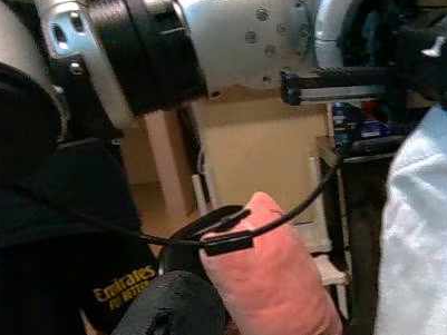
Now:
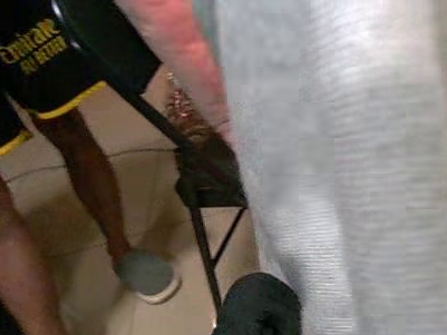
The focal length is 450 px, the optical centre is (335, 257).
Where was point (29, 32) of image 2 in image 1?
[124, 277]
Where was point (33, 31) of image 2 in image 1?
[127, 276]
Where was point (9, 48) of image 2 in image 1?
[105, 290]
